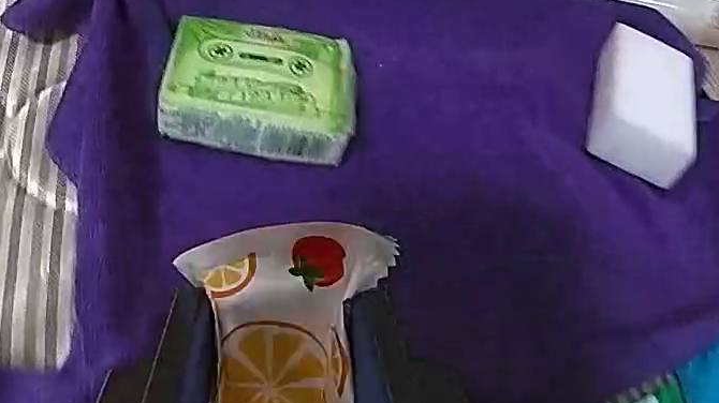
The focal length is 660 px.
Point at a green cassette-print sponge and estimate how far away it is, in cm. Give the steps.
Pixel: (258, 89)
Endpoints: (163, 73), (356, 108)
Size in the image = √((356 - 163)² + (108 - 73)²) = 196 px
True size ≈ 7.6 cm
Depth = focal length × true size / size in the image = 660 × 7.6 / 196 = 25.6 cm
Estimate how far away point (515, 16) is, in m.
0.336
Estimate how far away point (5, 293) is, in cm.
21.6
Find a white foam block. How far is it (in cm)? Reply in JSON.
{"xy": [641, 104], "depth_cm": 28.6}
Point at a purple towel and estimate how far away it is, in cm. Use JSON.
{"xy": [452, 191], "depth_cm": 27.9}
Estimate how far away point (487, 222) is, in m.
0.272
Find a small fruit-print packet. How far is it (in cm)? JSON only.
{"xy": [278, 362], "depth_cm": 11.8}
